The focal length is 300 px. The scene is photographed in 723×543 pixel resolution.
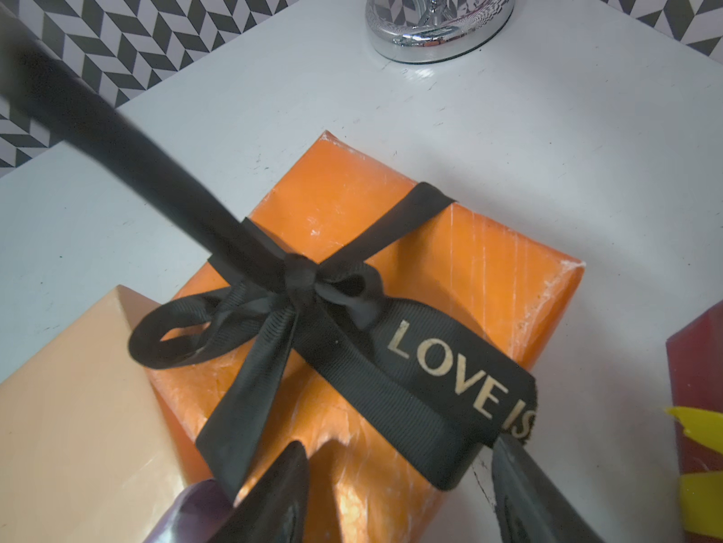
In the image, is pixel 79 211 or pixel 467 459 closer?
pixel 467 459

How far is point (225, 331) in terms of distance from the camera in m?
0.104

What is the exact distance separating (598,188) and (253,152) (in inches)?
11.37

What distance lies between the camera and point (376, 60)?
12.58 inches

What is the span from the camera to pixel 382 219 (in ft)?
0.427

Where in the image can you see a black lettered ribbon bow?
[302,278]

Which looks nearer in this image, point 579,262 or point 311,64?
point 579,262

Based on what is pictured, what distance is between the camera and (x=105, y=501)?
0.406 feet

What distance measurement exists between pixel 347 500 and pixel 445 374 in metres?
0.044

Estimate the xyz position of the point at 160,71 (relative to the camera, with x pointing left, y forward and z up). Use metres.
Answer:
(0.265, 0.418, 0.246)

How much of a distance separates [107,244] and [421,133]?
0.995 ft

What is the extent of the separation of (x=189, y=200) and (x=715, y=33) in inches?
14.60

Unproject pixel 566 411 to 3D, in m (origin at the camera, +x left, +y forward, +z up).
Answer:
(-0.106, 0.151, -0.067)

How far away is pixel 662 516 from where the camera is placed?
0.125 meters

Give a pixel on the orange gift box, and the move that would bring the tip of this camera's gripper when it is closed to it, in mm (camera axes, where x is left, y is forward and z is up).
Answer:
(349, 202), offset (10, 48, 83)

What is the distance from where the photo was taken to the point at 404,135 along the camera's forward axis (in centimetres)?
26.6

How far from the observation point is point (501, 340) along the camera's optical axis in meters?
0.093

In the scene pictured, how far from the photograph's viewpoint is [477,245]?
112 mm

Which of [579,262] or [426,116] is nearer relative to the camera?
[579,262]
